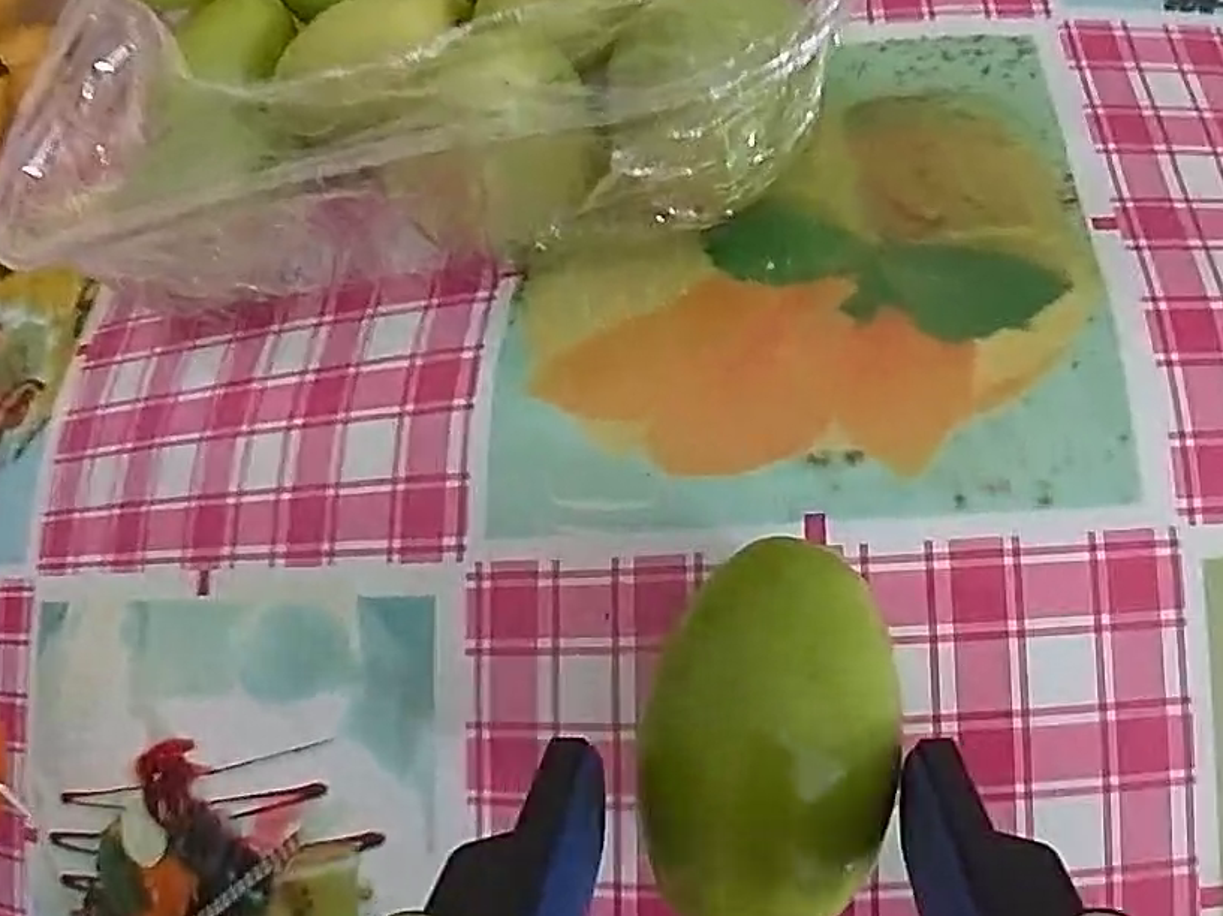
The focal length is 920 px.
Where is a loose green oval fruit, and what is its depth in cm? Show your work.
Position in the image: (767, 732)
Opposite edges: (636, 731), (900, 739)
Apparent size = sqrt((900 - 636)**2 + (739 - 731)**2) = 264 px
Actual size ~ 3.5 cm
Depth = focal length * actual size / apparent size = 920 * 3.5 / 264 = 12.2 cm
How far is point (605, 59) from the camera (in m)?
0.12
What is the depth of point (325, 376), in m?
0.17
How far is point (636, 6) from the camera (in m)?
0.12
